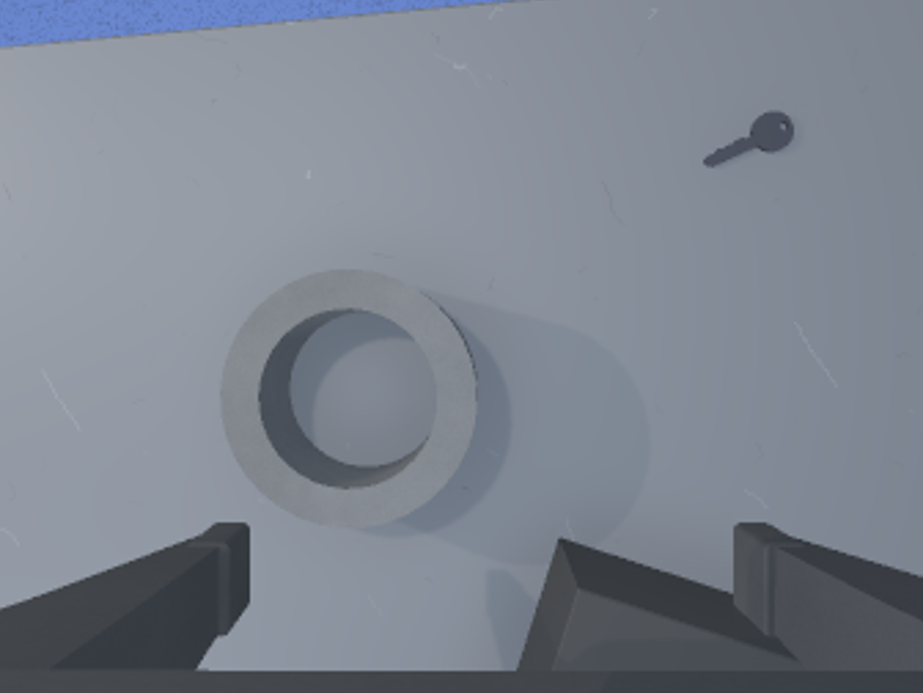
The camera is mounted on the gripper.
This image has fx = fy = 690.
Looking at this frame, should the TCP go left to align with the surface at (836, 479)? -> nope
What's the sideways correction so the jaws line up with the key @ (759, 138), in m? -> 0.137 metres to the right
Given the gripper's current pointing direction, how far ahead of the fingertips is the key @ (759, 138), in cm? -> about 17.3 centimetres
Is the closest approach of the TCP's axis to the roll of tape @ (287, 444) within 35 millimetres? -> nope
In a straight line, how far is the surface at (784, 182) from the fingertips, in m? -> about 0.261 metres
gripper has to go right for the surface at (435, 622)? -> nope
